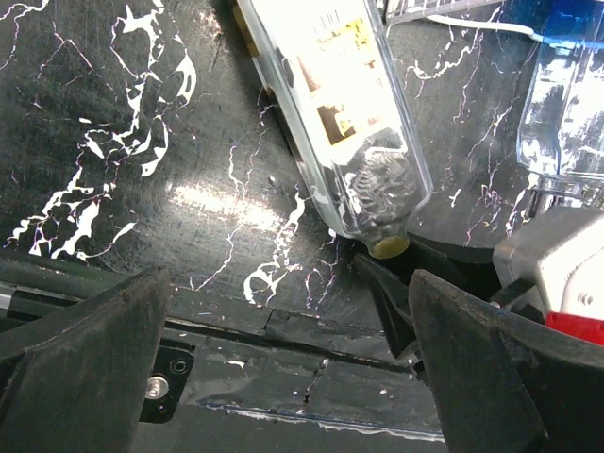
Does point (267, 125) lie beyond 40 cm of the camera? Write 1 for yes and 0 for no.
0
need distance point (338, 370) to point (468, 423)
27.6 cm
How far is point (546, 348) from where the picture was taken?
7.7 cm
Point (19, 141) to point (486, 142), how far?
32.7 cm
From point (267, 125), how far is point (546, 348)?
22.5 cm
